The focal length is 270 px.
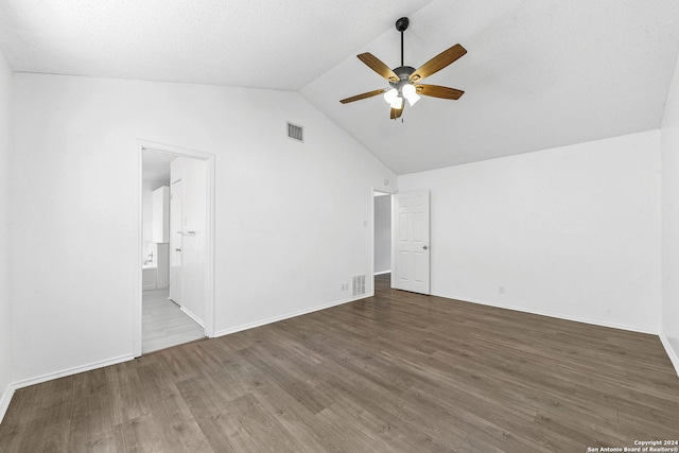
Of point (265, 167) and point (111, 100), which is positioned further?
point (265, 167)

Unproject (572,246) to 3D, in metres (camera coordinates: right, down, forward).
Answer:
(3.37, 0.29, 3.96)

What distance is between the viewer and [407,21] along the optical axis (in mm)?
2660

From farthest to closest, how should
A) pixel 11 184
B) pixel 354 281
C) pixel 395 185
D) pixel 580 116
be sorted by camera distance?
pixel 395 185 → pixel 354 281 → pixel 580 116 → pixel 11 184

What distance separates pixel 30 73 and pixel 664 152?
641 centimetres

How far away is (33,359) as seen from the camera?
230cm

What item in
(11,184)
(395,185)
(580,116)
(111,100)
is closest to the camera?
(11,184)

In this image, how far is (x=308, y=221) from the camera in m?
4.34

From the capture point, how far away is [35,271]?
2314 mm

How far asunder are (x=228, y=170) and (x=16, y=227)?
188 cm

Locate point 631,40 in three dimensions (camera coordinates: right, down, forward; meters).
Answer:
(2.63, -1.67, 2.47)

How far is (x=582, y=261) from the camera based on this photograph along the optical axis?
3877mm

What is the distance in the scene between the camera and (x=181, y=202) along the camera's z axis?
4301 millimetres

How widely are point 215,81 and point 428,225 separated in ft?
14.1

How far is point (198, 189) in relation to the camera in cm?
362

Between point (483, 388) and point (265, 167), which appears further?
point (265, 167)

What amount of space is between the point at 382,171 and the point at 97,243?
4676 millimetres

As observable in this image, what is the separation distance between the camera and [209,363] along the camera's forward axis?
8.79 ft

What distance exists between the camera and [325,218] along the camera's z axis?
15.1 feet

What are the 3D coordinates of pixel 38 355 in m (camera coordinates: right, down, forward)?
(-2.55, 1.10, 2.32)

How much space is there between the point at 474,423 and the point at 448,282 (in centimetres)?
365

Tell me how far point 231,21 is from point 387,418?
3.15 m

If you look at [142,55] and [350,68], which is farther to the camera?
[350,68]
